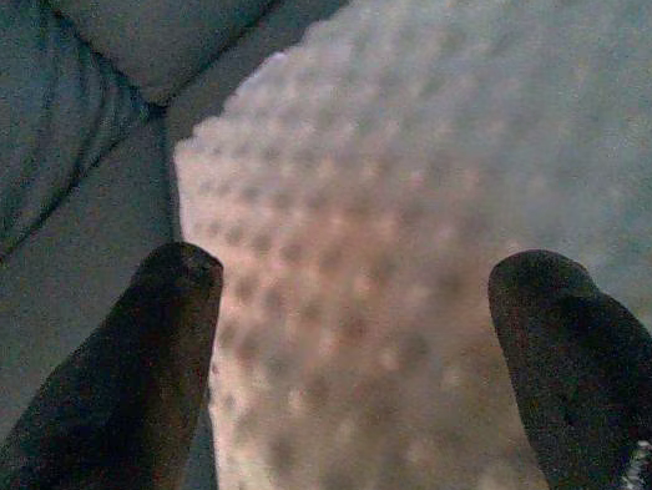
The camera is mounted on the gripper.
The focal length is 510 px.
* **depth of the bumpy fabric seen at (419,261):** 0.124 meters
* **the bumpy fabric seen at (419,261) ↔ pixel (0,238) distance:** 0.421 meters
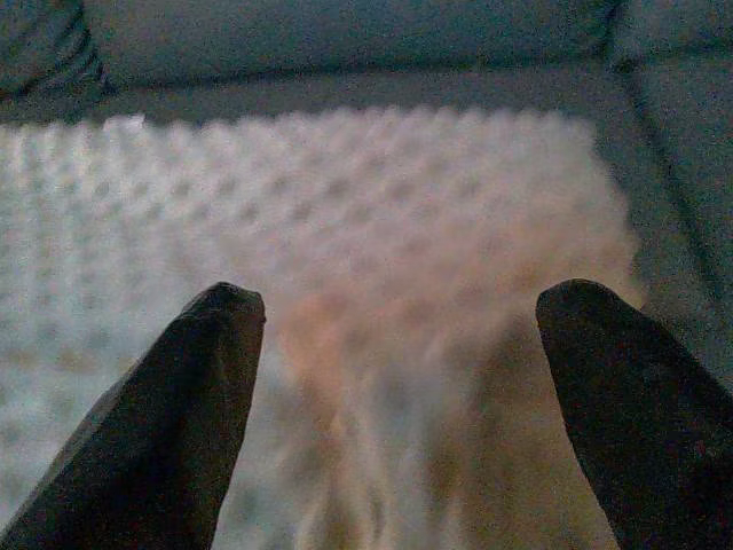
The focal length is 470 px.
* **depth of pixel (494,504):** 0.089 meters
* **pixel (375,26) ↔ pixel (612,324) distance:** 0.367 meters
